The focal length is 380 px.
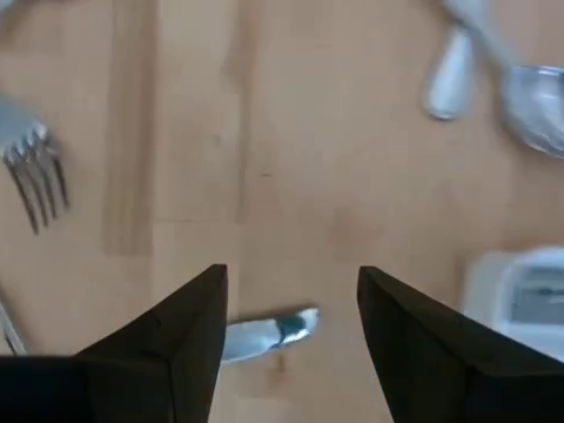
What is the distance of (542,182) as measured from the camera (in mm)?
205

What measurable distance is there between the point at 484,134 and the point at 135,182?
18.1 centimetres

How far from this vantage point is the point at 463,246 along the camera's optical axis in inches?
8.13

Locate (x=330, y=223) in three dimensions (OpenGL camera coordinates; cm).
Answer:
(2.5, -0.6, -20.1)

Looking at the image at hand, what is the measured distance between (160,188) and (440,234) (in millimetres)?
148

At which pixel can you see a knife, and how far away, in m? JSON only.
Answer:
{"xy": [269, 333], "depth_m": 0.201}

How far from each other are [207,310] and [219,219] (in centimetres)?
12.3

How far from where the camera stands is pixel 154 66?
18.6cm

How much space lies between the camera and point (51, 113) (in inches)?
7.27

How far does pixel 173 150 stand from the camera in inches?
7.52

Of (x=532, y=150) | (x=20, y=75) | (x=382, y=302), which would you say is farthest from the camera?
(x=532, y=150)

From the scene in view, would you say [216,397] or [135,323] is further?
[216,397]

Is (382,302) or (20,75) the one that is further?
(20,75)

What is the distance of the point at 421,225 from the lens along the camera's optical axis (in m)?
0.204

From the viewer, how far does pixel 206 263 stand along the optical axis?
19.8 cm

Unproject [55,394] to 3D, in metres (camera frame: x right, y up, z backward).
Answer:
(-0.021, -0.017, -0.034)

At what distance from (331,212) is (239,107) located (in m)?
0.071

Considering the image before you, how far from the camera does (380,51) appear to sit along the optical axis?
19.3 centimetres
